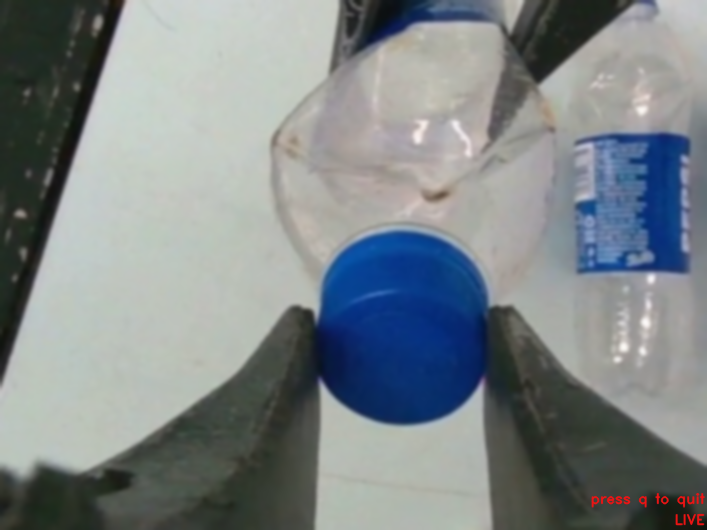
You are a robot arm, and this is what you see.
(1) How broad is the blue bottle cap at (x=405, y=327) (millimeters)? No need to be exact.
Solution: 26 mm
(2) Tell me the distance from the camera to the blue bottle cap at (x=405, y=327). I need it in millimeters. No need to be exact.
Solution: 129 mm
